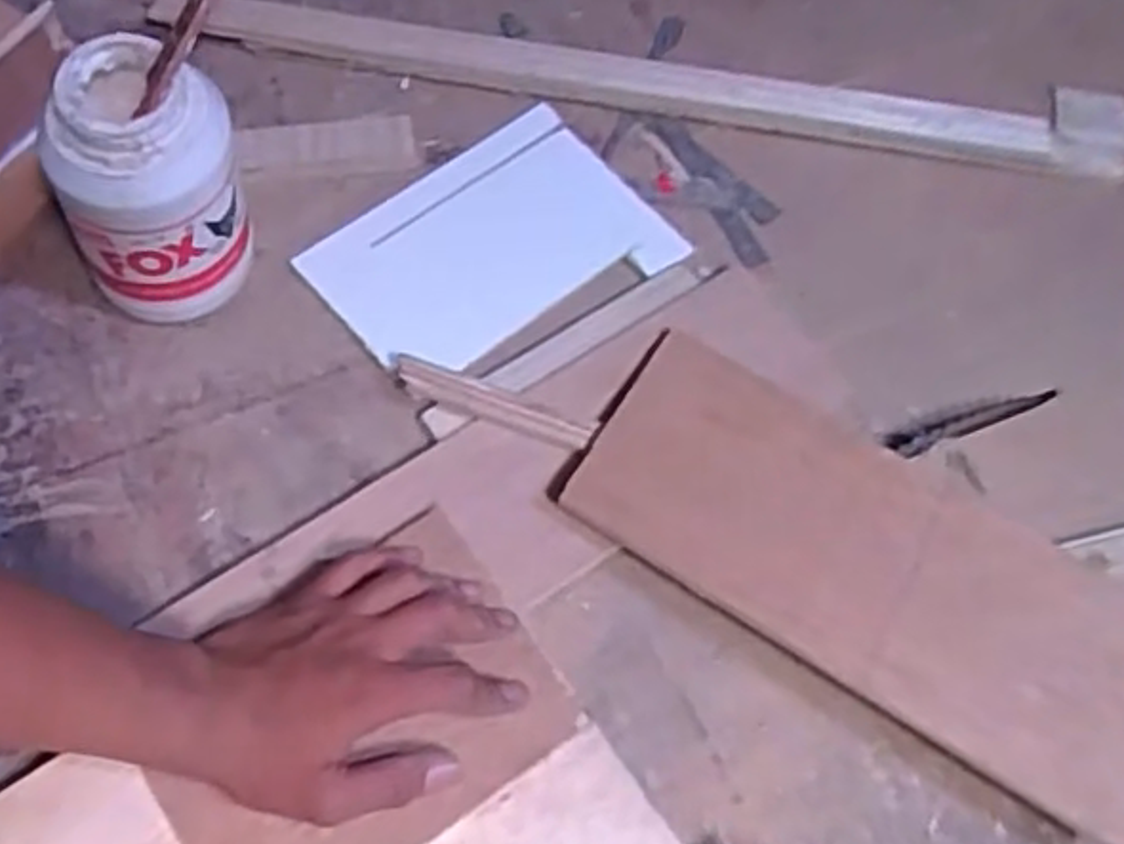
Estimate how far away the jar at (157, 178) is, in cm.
60.9
